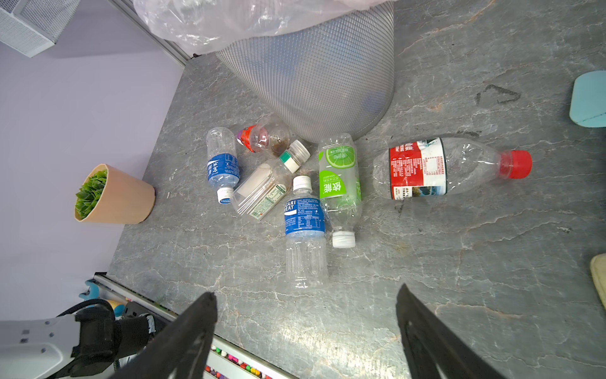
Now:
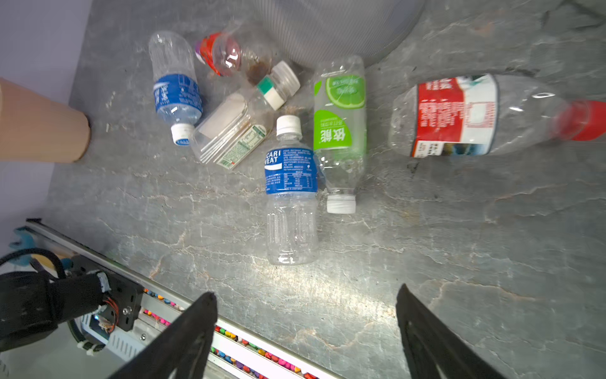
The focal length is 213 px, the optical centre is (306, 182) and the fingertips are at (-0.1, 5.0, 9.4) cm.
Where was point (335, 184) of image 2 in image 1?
[338, 224]
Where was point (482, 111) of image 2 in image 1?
[435, 163]
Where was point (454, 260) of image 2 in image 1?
[443, 284]
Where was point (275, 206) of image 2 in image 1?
[292, 242]
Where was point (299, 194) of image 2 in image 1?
[310, 232]
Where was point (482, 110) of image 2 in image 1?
[434, 162]
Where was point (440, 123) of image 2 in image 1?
[406, 173]
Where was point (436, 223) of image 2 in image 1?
[424, 252]
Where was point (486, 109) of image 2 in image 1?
[437, 161]
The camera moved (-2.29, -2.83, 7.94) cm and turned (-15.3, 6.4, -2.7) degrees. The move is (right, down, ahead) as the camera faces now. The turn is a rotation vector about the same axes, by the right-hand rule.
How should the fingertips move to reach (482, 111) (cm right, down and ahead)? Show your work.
Same point in image 1: (435, 163)
Lens distortion: small
Corrected for the turn = (435, 163) rotated by (15.3, -6.4, 2.7) degrees = (413, 112)
Shift in x = 413 - 482 = -69 px
Pixels from centre = 413 - 306 = 107 px
Depth = (focal length * move right - pixels from centre * move ahead) / shift = (213 * (-2.29) - 107 * 7.94) / (-69) = (-487.77 - 849.58) / (-69) = -1337.35 / (-69) = 19.4 cm
Right of the camera ~ 16.1 cm
Down from the camera ~ -6.1 cm
Offset = (right, down, depth) - fingertips = (16.1, -6.1, 19.4) - (-0.1, 5.0, 9.4) = (16.2, -11.1, 10.0) cm
Between the fingers? no
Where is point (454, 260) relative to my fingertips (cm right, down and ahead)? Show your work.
Same point in image 1: (443, 284)
Lens distortion: small
Corrected for the turn = (443, 284) rotated by (15.3, -6.4, 2.7) degrees = (399, 222)
Shift in x = 399 - 454 = -55 px
Pixels from centre = 399 - 306 = 93 px
Depth = (focal length * move right - pixels from centre * move ahead) / shift = (213 * (-2.29) - 93 * 7.94) / (-55) = (-487.77 - 738.42) / (-55) = -1226.19 / (-55) = 22.3 cm
Right of the camera ~ 15.5 cm
Down from the camera ~ 7.7 cm
Offset = (right, down, depth) - fingertips = (15.5, 7.7, 22.3) - (-0.1, 5.0, 9.4) = (15.6, 2.7, 12.9) cm
Between the fingers? no
